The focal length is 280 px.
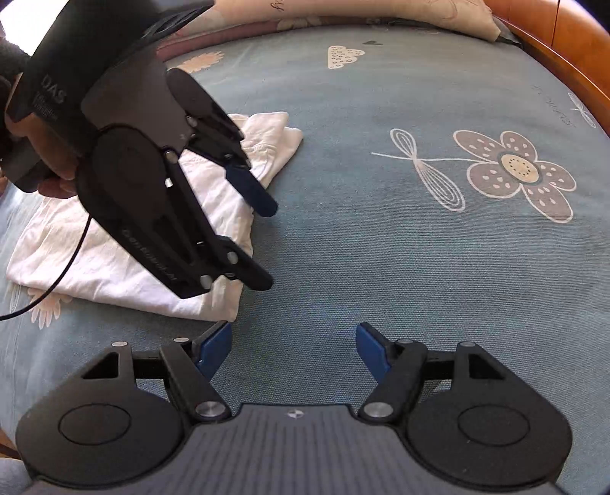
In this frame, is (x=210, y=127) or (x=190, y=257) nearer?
(x=190, y=257)

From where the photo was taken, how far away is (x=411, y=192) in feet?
0.76

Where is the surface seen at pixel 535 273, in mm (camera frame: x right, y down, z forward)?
(193, 9, 168)

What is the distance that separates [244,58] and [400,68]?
343 millimetres

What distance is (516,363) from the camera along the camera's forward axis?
0.14m

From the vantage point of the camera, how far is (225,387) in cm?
18.0

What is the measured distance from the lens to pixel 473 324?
16.4cm

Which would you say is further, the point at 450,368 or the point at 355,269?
the point at 355,269

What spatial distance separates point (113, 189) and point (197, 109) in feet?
0.34

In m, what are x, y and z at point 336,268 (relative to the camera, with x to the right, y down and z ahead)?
(0.030, 0.005, 0.209)

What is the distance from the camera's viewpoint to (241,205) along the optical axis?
0.23 meters

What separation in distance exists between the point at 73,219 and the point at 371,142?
0.41 metres

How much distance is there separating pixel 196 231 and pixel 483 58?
25.48 inches

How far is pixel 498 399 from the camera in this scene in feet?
0.17

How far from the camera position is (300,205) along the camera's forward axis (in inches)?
9.69

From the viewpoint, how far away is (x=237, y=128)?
19.9 centimetres

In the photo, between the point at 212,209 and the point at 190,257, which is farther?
the point at 212,209

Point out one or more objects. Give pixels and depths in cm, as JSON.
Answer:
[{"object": "blue flowered bedspread", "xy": [381, 236], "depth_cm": 21.5}, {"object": "white garment", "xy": [126, 263], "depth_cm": 24.4}]
